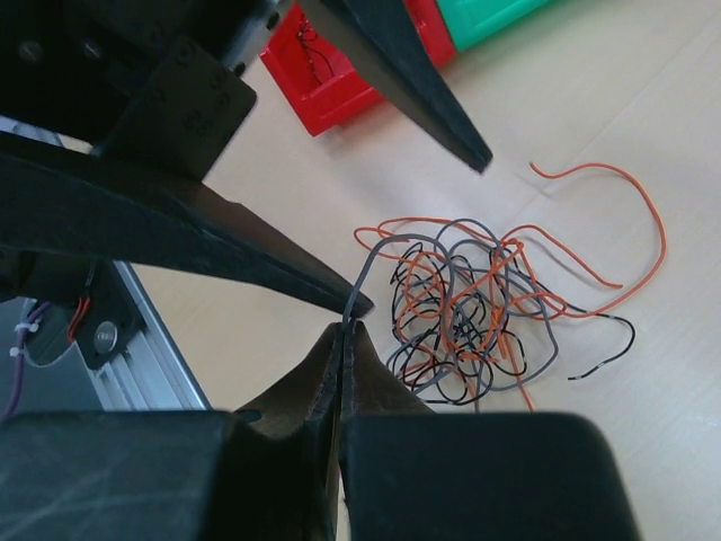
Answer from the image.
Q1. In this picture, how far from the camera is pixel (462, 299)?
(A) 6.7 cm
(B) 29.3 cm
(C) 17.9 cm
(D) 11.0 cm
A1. B

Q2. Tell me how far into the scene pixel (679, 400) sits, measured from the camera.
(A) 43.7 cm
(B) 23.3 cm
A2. B

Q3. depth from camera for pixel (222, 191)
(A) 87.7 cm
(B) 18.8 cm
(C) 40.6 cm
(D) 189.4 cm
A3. C

